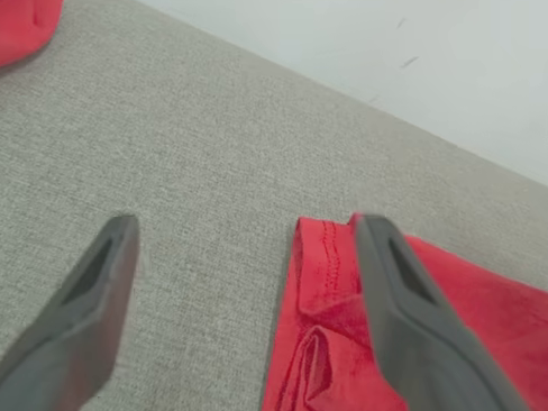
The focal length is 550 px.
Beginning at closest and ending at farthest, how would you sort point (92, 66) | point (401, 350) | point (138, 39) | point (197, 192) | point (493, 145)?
point (401, 350) → point (197, 192) → point (92, 66) → point (138, 39) → point (493, 145)

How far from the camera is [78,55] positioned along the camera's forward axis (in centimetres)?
30.3

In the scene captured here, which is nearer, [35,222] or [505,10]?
[35,222]

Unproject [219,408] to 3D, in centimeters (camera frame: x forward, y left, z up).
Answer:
(19.1, 1.9, -6.9)

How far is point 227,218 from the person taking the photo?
0.831 ft

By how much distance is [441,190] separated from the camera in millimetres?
374

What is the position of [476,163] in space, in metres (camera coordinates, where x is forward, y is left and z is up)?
(0.448, -0.161, 0.034)

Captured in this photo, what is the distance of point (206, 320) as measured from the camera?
21.1 cm

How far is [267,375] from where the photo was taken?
0.676 ft

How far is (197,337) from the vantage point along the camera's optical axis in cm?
20.4

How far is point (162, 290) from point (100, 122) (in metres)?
0.10

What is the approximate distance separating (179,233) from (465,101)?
0.51m

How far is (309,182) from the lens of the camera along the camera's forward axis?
0.30 meters

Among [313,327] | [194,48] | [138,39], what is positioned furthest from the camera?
[194,48]

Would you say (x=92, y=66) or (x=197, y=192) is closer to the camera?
(x=197, y=192)

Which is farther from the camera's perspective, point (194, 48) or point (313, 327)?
point (194, 48)

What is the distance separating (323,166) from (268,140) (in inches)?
1.41

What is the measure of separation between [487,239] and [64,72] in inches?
10.51

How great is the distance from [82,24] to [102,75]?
0.06 metres

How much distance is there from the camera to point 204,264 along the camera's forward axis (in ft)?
0.75

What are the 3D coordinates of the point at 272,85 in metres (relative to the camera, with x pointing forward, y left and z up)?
(0.391, 0.002, 0.086)

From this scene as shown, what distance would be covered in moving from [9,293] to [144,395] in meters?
0.06

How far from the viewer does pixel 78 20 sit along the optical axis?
0.34m
